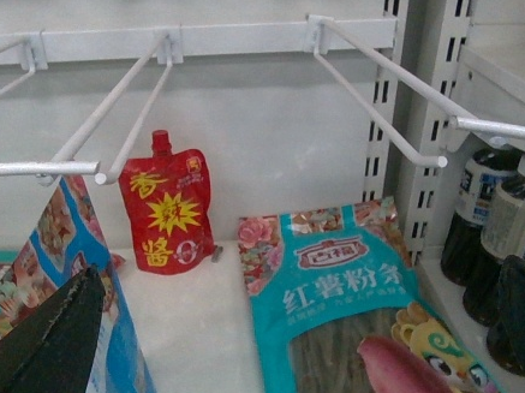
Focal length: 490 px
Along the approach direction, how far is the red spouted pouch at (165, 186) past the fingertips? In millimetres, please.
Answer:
roughly 374 mm
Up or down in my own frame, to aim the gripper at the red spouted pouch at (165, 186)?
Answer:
down
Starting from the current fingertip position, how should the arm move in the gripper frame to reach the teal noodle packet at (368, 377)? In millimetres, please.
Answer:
84 mm to the right, then 265 mm down, then 180 mm forward
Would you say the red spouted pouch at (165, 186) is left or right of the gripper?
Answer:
left
